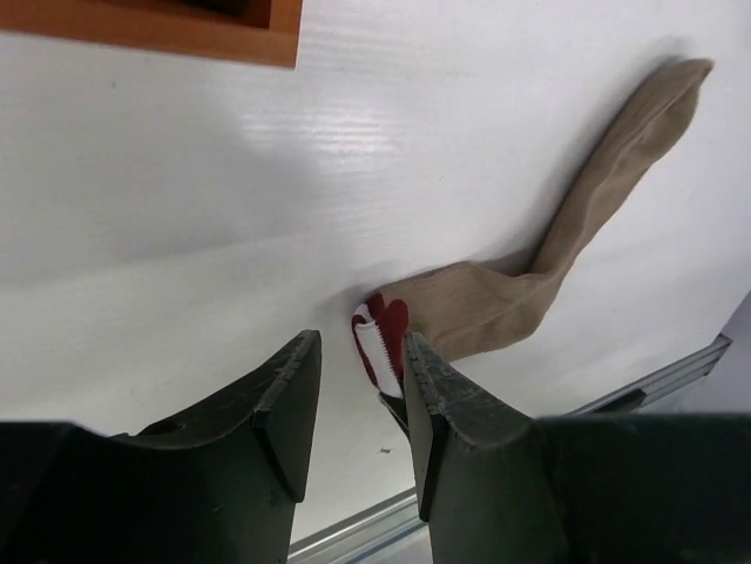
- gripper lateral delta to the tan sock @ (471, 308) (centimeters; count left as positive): -5.8
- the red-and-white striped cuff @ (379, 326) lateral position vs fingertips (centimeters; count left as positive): -0.6
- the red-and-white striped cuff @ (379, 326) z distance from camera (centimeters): 21.1
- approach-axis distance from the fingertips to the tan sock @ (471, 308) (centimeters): 7.2
